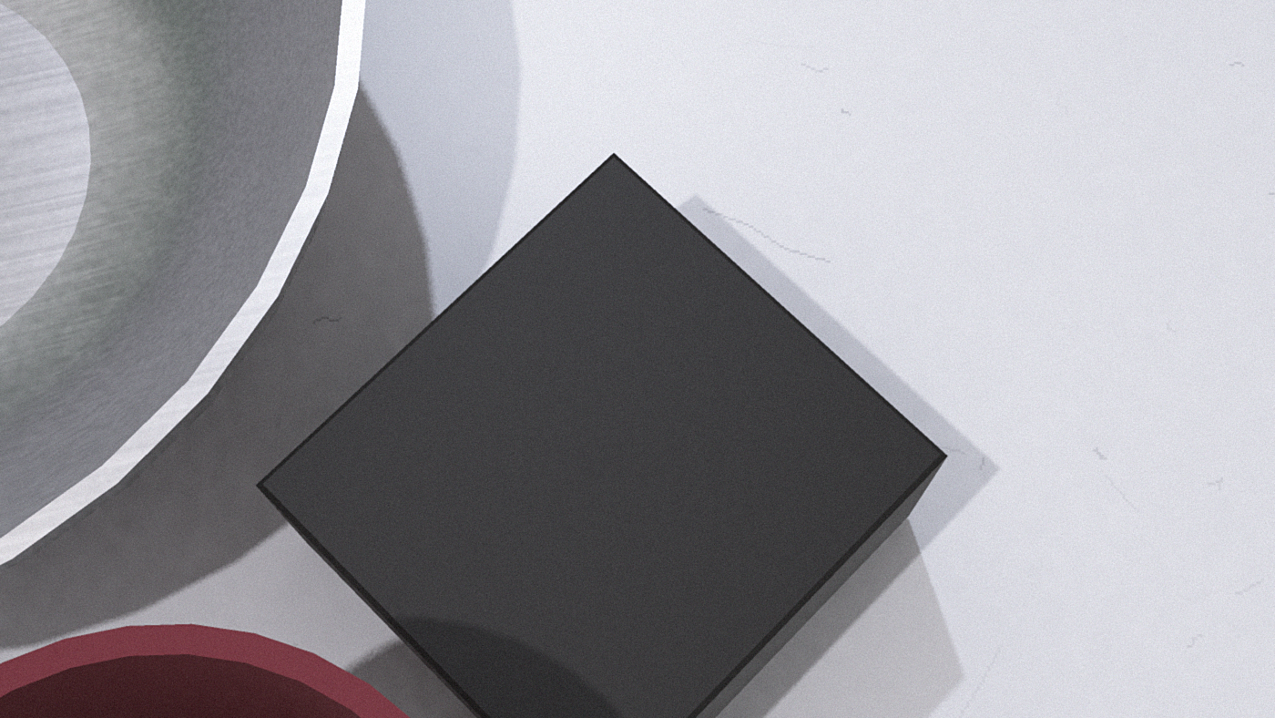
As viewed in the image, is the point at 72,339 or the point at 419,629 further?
the point at 72,339

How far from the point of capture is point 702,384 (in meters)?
0.24

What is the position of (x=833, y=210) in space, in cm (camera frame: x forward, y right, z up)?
(28.6, 3.2, 2.4)

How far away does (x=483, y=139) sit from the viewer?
28.9cm

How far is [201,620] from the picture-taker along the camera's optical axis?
0.873ft

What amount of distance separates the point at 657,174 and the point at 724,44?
26 mm

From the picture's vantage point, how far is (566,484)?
0.23m

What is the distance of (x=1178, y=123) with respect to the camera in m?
0.29

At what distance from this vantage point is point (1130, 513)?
0.27 meters

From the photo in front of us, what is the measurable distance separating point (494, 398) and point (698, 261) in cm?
3.4

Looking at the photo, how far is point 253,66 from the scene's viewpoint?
272 mm

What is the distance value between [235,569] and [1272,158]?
177 millimetres

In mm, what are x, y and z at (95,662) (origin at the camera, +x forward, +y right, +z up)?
(175, -53, -30)

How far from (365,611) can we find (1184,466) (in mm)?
127

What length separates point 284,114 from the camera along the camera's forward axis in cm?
26.2

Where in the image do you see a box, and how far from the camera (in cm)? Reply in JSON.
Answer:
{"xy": [605, 472], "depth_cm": 23.3}

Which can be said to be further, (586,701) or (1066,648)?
(1066,648)

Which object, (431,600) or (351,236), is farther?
(351,236)
